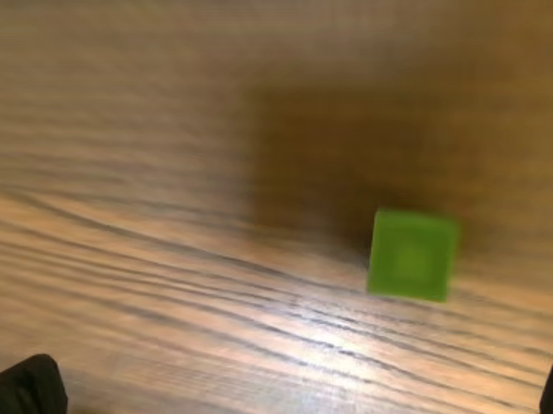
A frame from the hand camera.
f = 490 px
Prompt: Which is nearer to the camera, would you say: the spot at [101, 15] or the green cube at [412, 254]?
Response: The green cube at [412, 254].

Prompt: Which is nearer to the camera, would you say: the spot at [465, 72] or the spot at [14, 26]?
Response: The spot at [465, 72].

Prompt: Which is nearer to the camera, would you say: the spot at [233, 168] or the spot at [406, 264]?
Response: The spot at [406, 264].

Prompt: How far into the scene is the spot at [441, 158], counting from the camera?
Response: 17.8 centimeters.

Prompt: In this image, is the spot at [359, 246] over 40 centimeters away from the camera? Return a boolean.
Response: False

